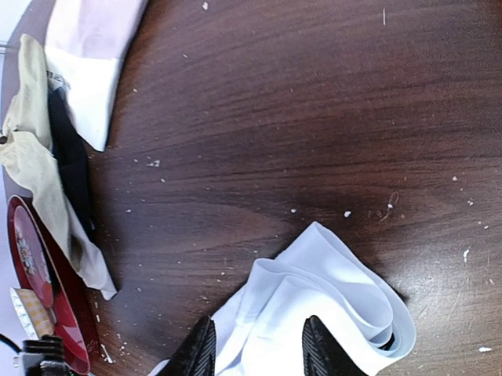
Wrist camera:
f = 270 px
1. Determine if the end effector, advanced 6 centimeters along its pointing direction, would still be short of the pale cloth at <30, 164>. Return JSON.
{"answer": true}
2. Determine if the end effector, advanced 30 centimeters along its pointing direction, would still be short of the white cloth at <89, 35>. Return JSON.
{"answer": false}
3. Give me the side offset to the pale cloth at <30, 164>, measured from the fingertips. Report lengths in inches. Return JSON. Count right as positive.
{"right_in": -9.0}
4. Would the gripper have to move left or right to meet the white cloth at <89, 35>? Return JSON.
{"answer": "left"}
